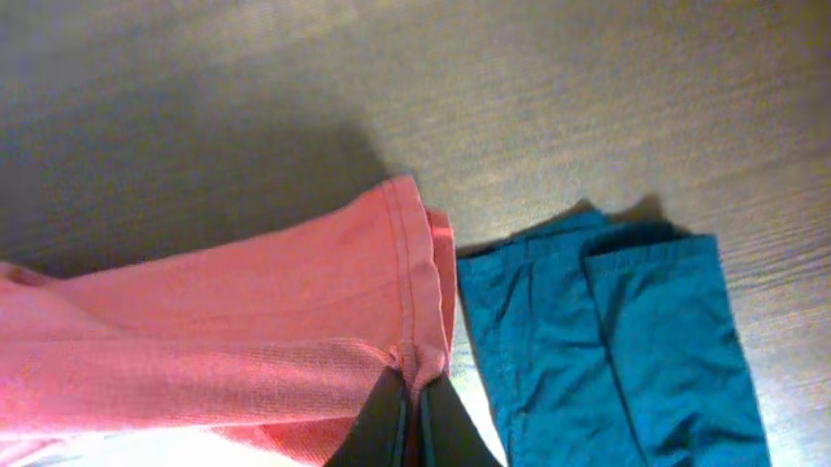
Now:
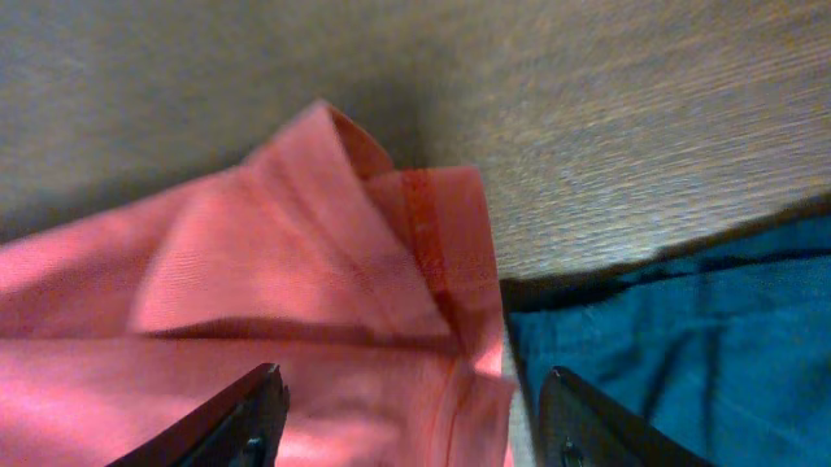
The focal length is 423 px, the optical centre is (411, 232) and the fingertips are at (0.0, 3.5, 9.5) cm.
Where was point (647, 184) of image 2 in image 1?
[505, 207]
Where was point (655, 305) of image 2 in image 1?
[509, 255]
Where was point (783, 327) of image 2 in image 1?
[553, 261]
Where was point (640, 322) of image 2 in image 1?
[504, 262]
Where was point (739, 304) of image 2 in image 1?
[538, 252]
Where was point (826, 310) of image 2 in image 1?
[567, 253]
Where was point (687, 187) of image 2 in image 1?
[521, 208]
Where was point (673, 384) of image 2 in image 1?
[517, 286]
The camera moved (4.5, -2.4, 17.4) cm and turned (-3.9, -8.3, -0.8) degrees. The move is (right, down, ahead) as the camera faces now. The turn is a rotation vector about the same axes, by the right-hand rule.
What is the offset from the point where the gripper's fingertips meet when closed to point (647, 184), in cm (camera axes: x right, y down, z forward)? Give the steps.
Same point in image 1: (505, 207)
Lens distortion: small
Corrected for the turn = (505, 207) rotated by (3.9, 8.3, 0.8) degrees = (573, 178)
Parallax in x = 573 - 647 = -74 px
Pixels from centre = 573 - 411 = 162 px
Depth = (focal length * move right - pixels from centre * move ahead) / parallax = (423 * 4.5 - 162 * 17.4) / (-74) = (1903.5 - 2818.8) / (-74) = -915.3 / (-74) = 12.4 cm
Right of the camera = (x - centre x) * depth / focal length = (647 - 411) * 12.4 / 423 = 6.9 cm
Down from the camera = (y - centre y) * depth / focal length = (184 - 232) * 12.4 / 423 = -1.4 cm
Offset = (right, down, depth) - fingertips = (6.9, -1.4, 12.4) - (0.0, 3.5, 9.5) = (6.9, -4.9, 2.9) cm
Is that point where the fingertips would close? no
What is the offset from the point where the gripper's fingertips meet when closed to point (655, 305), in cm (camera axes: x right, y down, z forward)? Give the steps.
Same point in image 1: (509, 255)
Lens distortion: small
Corrected for the turn = (509, 255) rotated by (3.9, 8.3, 0.8) degrees = (576, 228)
Parallax in x = 576 - 655 = -79 px
Pixels from centre = 576 - 411 = 165 px
Depth = (focal length * move right - pixels from centre * move ahead) / parallax = (423 * 4.5 - 165 * 17.4) / (-79) = (1903.5 - 2871) / (-79) = -967.5 / (-79) = 12.2 cm
Right of the camera = (x - centre x) * depth / focal length = (655 - 411) * 12.2 / 423 = 7.0 cm
Down from the camera = (y - centre y) * depth / focal length = (305 - 232) * 12.2 / 423 = 2.1 cm
Offset = (right, down, depth) - fingertips = (7.0, 2.1, 12.2) - (0.0, 3.5, 9.5) = (7.0, -1.4, 2.7) cm
Is that point where the fingertips would close? no
